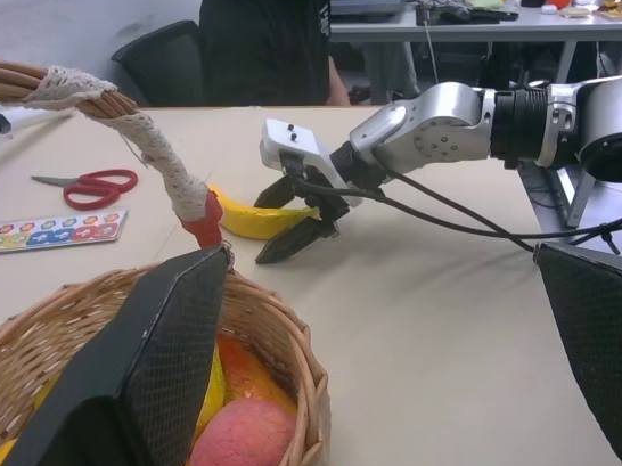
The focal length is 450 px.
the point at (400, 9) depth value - 127.1 centimetres.
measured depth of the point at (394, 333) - 36.7 centimetres.
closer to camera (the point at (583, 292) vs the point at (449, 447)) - The point at (583, 292).
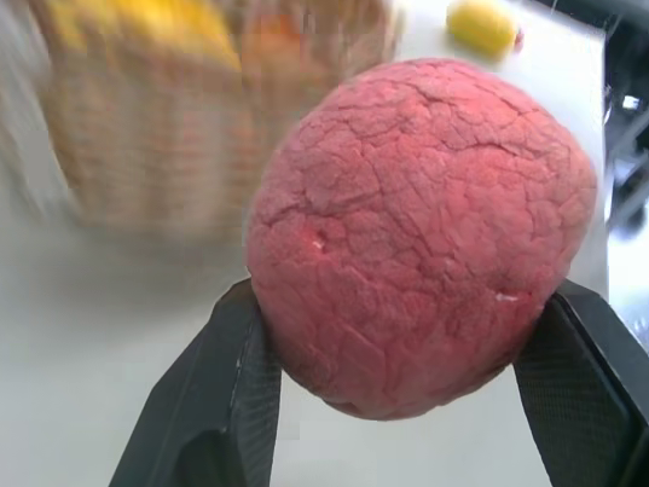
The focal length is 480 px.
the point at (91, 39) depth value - 15.6 centimetres.
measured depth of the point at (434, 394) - 7.4 centimetres.
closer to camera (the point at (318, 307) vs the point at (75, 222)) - The point at (318, 307).
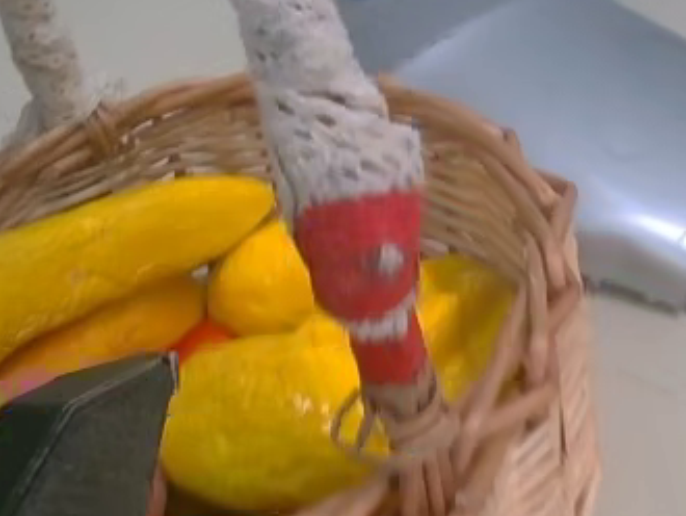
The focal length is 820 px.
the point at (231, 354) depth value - 21.6 centimetres.
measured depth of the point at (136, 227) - 25.8 centimetres.
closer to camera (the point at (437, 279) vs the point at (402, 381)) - The point at (402, 381).
